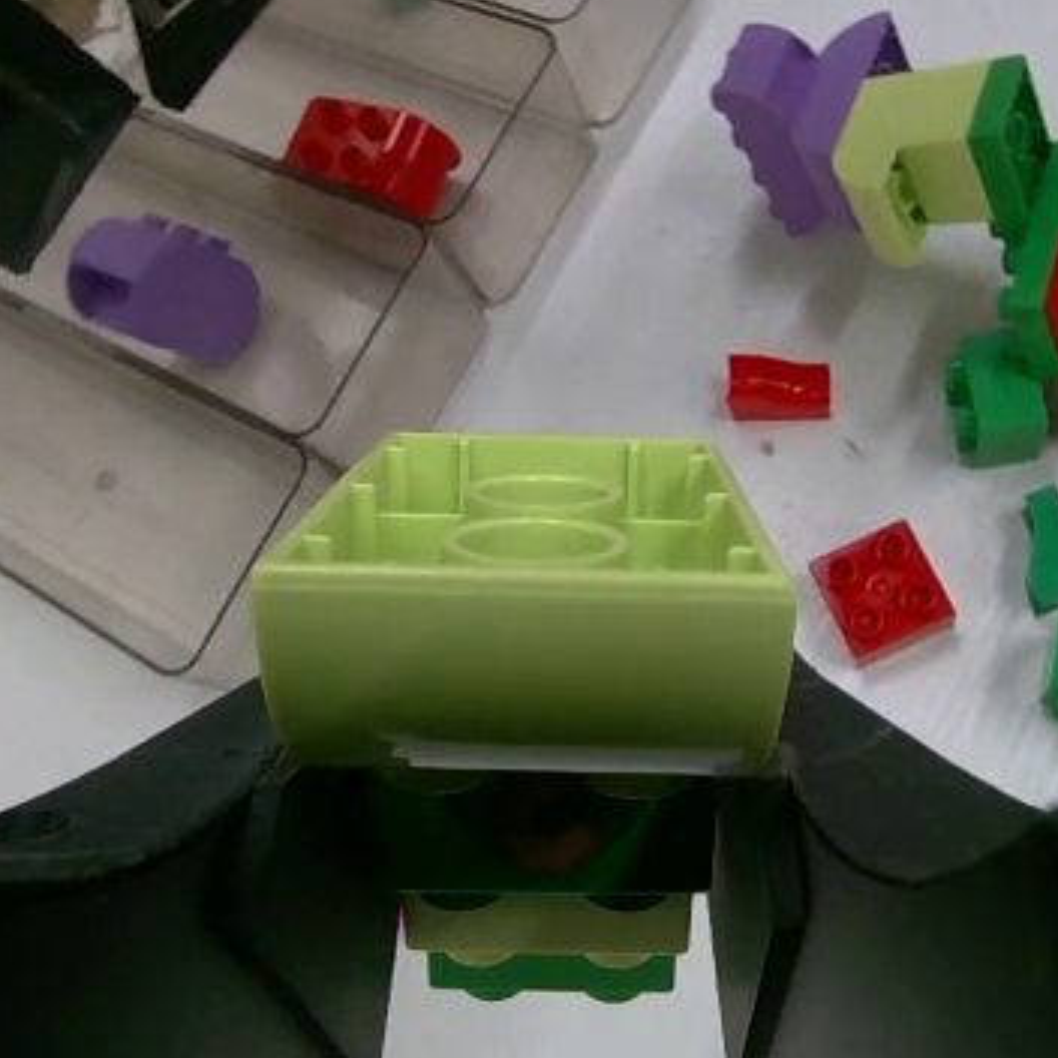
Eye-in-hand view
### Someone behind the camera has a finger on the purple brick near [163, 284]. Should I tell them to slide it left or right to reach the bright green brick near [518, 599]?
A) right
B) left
A

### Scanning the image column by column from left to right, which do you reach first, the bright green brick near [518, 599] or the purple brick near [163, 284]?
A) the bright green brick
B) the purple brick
B

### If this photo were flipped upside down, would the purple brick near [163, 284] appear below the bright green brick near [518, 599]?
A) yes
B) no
A

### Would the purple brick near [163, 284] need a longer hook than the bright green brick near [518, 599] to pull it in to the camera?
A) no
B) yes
B

